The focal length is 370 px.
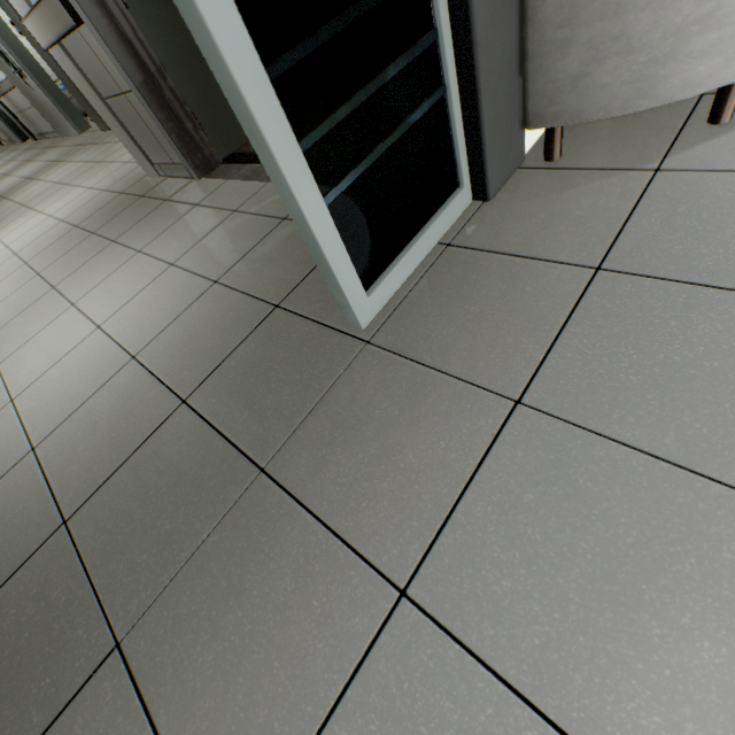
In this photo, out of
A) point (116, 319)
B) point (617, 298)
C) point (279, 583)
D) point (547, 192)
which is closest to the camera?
point (279, 583)

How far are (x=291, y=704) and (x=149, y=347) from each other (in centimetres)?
144

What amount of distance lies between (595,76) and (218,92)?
2.65m

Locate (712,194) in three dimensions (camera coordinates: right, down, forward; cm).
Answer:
(102, -51, 108)

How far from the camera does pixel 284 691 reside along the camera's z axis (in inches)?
27.9

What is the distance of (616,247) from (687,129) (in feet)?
2.15

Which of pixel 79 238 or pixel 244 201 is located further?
pixel 79 238

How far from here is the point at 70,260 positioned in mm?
2742

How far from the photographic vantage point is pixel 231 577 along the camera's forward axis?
878 mm

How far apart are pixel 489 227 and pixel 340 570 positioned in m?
1.20

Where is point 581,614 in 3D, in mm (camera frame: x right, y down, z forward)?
(368, 425, 631)

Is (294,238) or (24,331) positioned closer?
(294,238)

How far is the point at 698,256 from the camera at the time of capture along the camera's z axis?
973 mm

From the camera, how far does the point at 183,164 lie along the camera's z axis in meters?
2.88

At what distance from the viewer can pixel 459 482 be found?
831 millimetres

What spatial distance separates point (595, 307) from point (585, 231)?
1.09 feet

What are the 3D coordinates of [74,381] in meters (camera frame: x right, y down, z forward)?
(-1.33, 0.07, 1.67)

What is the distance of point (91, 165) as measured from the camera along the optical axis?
4812 millimetres

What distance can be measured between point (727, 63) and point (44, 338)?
3.11 metres

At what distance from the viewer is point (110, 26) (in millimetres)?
2209

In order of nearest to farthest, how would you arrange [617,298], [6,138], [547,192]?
[617,298], [547,192], [6,138]

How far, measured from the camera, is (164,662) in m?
0.81
